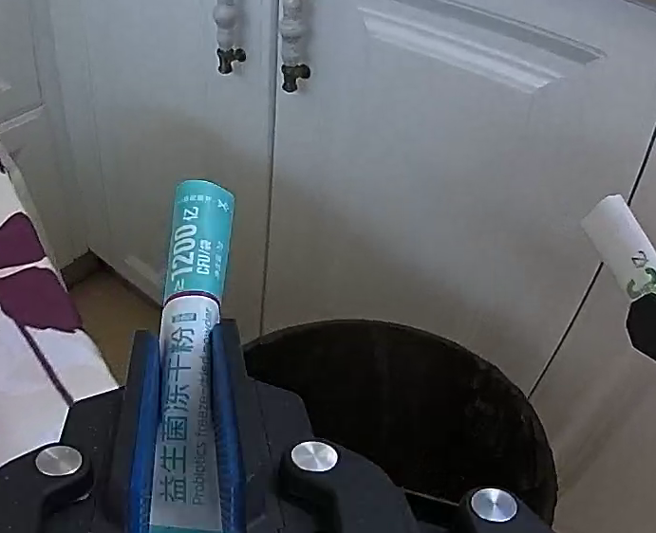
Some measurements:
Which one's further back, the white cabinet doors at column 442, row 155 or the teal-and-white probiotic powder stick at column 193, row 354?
white cabinet doors

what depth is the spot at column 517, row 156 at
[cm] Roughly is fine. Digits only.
44

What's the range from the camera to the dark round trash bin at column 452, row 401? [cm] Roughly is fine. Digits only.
48

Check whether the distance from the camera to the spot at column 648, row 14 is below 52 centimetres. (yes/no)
yes

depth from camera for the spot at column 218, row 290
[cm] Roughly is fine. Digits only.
13

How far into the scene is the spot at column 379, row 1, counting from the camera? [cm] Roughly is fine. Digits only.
44

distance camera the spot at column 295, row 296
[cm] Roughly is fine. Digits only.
70

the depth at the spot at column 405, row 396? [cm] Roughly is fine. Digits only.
50

